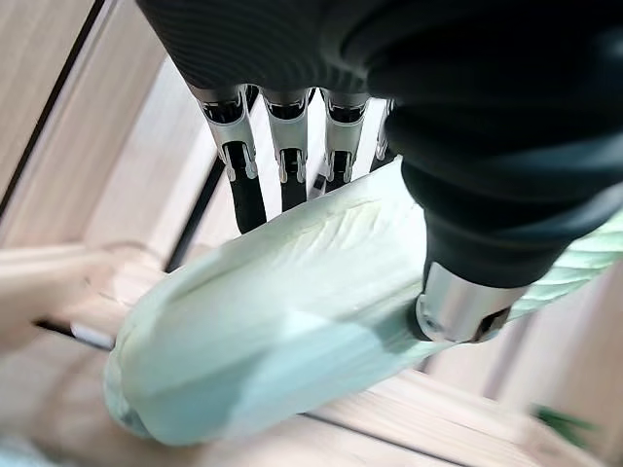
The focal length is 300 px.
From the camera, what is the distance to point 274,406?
0.106 m

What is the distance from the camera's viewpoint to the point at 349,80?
0.249ft

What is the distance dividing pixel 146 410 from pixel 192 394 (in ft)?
0.054

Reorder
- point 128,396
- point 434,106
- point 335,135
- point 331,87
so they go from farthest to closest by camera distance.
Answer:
point 335,135 > point 128,396 > point 331,87 > point 434,106

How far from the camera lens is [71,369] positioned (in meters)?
0.106

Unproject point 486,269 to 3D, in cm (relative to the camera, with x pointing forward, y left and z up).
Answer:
(7.5, -4.1, -0.4)

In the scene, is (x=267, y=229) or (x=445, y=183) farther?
(x=267, y=229)

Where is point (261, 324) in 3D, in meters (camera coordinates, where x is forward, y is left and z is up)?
(0.106, 0.020, -0.025)

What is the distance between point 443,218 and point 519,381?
36.1cm

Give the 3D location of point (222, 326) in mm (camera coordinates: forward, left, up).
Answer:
(106, 33, -26)

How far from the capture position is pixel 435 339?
104 millimetres

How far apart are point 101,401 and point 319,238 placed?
0.313 ft

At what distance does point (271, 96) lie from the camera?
0.409 ft

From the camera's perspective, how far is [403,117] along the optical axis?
63mm

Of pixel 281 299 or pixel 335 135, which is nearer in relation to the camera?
pixel 281 299

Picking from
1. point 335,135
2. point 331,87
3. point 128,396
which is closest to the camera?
point 331,87

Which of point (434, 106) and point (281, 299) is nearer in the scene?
point (434, 106)

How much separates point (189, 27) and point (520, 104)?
0.227 feet

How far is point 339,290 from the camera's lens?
0.112 m

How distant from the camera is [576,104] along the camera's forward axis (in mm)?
46

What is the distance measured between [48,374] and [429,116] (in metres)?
0.139

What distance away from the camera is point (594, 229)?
60 mm

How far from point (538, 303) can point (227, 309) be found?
113mm
